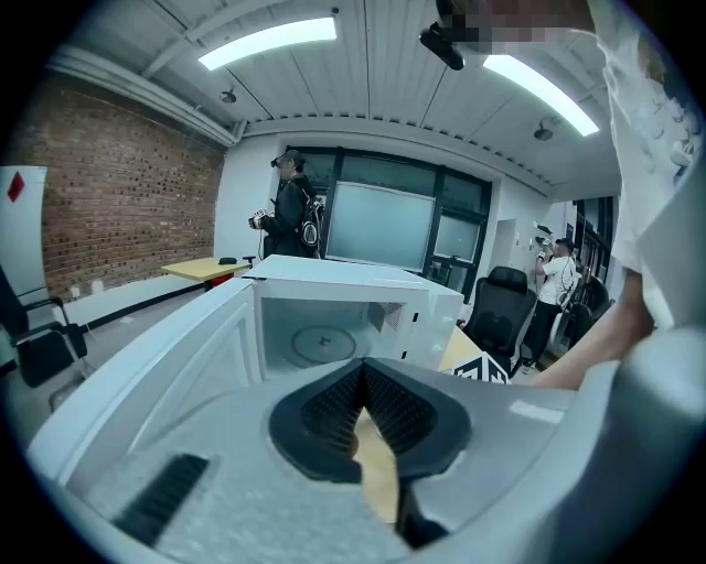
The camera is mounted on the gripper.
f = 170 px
Of the two, pixel (424, 251) and pixel (499, 292), the one nearest the camera is pixel (499, 292).
Of the two, pixel (314, 266) and pixel (257, 158), the one nearest the camera is pixel (314, 266).
Of the two, pixel (387, 206) and pixel (301, 273), the one nearest the camera is pixel (301, 273).
Pixel (415, 245) lies at roughly 8 ft from the camera.
distance from pixel (314, 266) to pixel (387, 206) is roughly 8 ft
